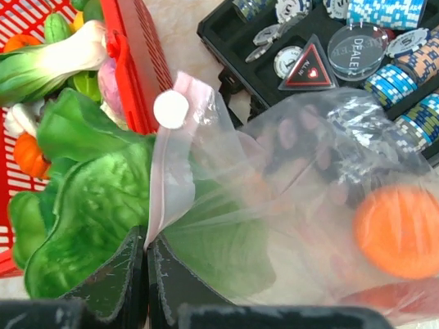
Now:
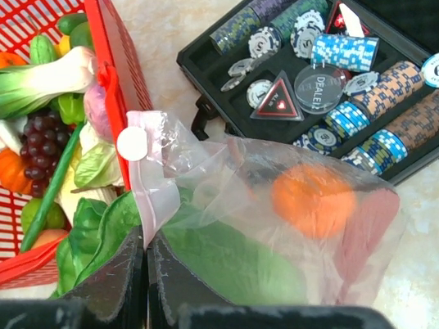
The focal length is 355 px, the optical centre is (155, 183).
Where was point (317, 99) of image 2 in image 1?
[354, 64]
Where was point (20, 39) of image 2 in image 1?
[35, 20]
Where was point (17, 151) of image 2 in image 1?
[34, 135]
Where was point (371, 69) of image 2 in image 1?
[419, 26]
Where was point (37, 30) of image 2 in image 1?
[51, 9]
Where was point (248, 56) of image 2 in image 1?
[275, 22]
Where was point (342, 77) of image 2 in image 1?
[384, 37]
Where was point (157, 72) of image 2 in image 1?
[177, 47]
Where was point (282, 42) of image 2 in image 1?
[313, 2]
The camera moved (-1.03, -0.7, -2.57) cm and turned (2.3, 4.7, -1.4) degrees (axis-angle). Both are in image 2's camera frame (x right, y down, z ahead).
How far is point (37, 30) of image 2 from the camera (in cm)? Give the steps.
In image 1: (51, 9)
Lens distortion: small
Without the rotation = (51, 9) rotated by (-2.3, -4.7, 1.4) degrees = (25, 19)
Shift in x = 25 − 37 = -12 px
Pixels from centre = 25 − 155 = -130 px
Depth = (focal length × move right − pixels from centre × move ahead) ÷ shift = (355 × (-1.03) − (-130) × (-2.57)) ÷ (-12) = (-365.65 − 334.1) ÷ (-12) = -699.75 ÷ (-12) = 58.3 cm
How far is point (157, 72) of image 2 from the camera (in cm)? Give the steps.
In image 1: (177, 47)
Lens distortion: small
Without the rotation = (177, 47) rotated by (-2.3, -4.7, 1.4) degrees = (151, 64)
Shift in y = 64 − 72 = -8 px, too small to triangulate
Estimated depth ≈ 61.6 cm
